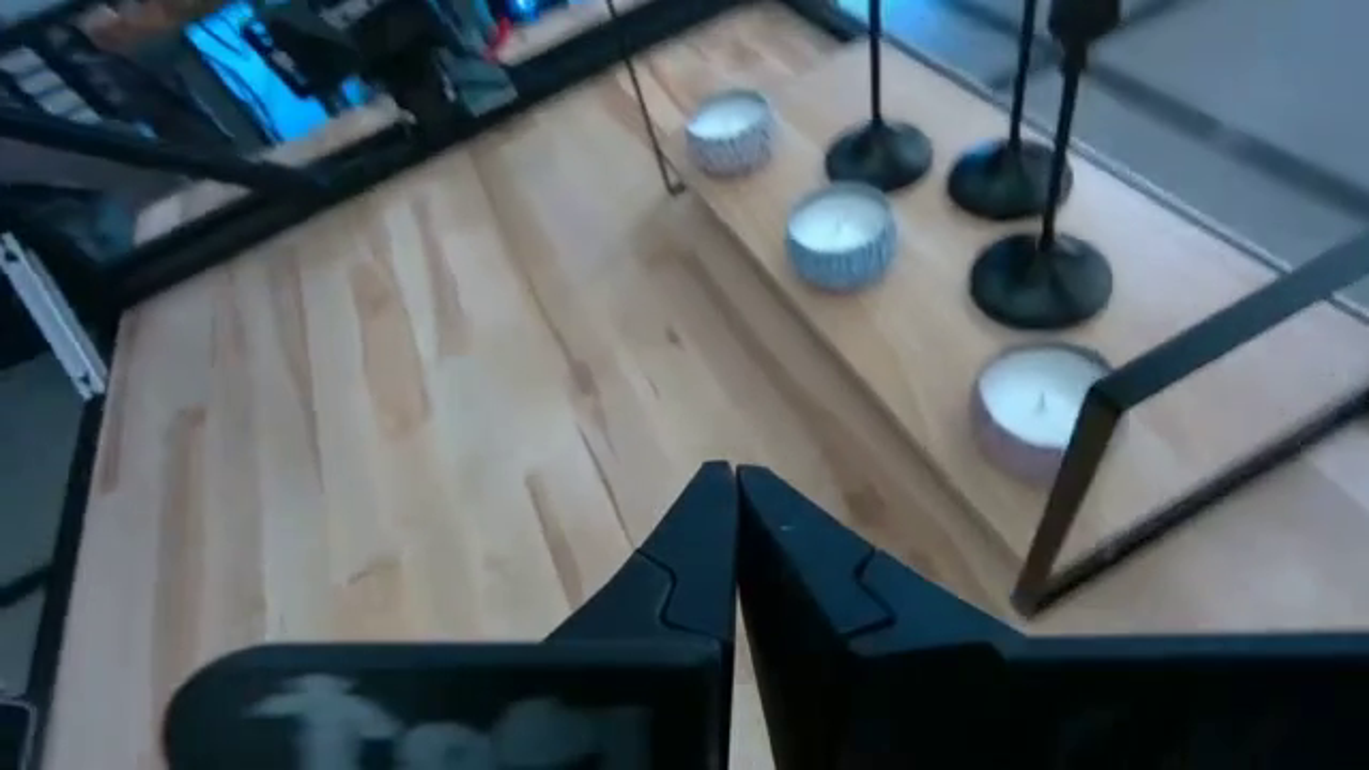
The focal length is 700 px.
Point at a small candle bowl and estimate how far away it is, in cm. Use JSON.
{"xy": [730, 129], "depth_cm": 46.8}
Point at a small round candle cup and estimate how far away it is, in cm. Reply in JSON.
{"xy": [1034, 383], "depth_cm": 32.4}
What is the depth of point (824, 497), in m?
0.38
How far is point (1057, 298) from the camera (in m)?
0.35
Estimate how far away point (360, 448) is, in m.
0.49
